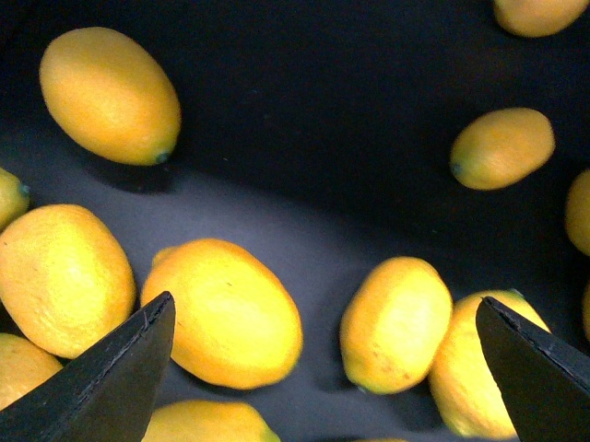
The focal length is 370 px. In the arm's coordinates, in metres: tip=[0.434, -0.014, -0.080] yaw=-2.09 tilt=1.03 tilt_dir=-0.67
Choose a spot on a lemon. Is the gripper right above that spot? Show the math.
Lemon: at (66, 278)
Going straight down, the gripper lands at: (267, 350)
Offset right in the image ~ -0.093 m
Offset up in the image ~ 0.026 m
Image right, in the arm's axes = (cos(yaw), sin(yaw)) = (cos(-2.09), sin(-2.09)) = (-0.496, -0.868)
Image up, in the arm's axes = (-sin(yaw), cos(yaw)) = (0.868, -0.496)
Move = offset right * image right + offset up * image up = -0.093 * (-0.496, -0.868) + 0.026 * (0.868, -0.496) = (0.069, 0.068) m
Target = tip + move = (0.434, -0.014) + (0.069, 0.068) = (0.503, 0.054) m
Distance to move = sqrt(0.069**2 + 0.068**2) = 0.097 m
Lined up (within 0.02 m)? 0.097 >= 0.02, so no
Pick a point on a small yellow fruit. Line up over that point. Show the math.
Small yellow fruit: at (394, 324)
Going straight down, the gripper lands at: (267, 350)
Offset right in the image ~ 0.065 m
Offset up in the image ~ 0.017 m
Image right, in the arm's axes = (cos(yaw), sin(yaw)) = (cos(-2.09), sin(-2.09)) = (-0.496, -0.868)
Image up, in the arm's axes = (-sin(yaw), cos(yaw)) = (0.868, -0.496)
Move = offset right * image right + offset up * image up = 0.065 * (-0.496, -0.868) + 0.017 * (0.868, -0.496) = (-0.017, -0.065) m
Target = tip + move = (0.434, -0.014) + (-0.017, -0.065) = (0.417, -0.079) m
Distance to move = sqrt((-0.017)**2 + (-0.065)**2) = 0.067 m
Lined up before the move (within 0.02 m)? 0.067 >= 0.02, so no
